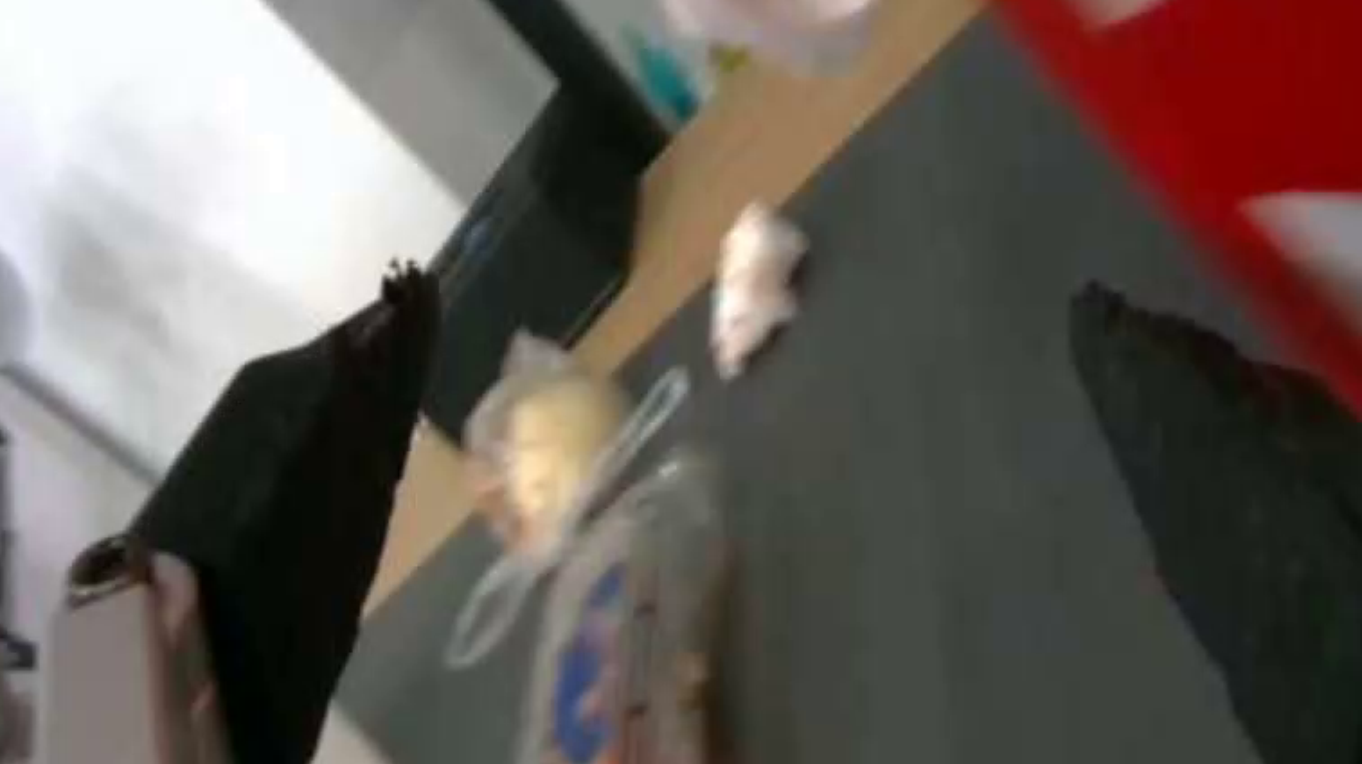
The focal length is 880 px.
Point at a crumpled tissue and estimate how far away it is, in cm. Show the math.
Location: (758, 277)
Edge pixels: (712, 285), (797, 300)
Span in pixels = sqrt((797 - 712)**2 + (300 - 285)**2) = 86 px
Physical span ~ 4.4 cm
Depth = focal length * physical span / span in pixels = 880 * 4.4 / 86 = 45.0 cm
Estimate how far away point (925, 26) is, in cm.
48.0
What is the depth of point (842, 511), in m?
0.337
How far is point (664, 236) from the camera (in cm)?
63.5
